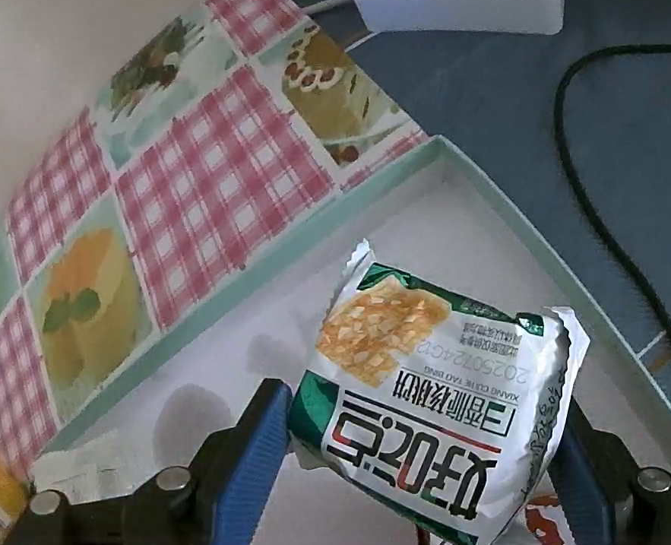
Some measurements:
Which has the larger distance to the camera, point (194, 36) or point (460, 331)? point (194, 36)
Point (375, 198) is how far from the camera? 0.194 meters
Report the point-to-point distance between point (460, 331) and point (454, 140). 0.135 meters
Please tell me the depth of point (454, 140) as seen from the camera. 0.210 meters
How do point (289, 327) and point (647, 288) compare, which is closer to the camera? point (647, 288)
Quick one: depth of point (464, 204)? 0.191 meters
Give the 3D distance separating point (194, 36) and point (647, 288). 0.330 meters
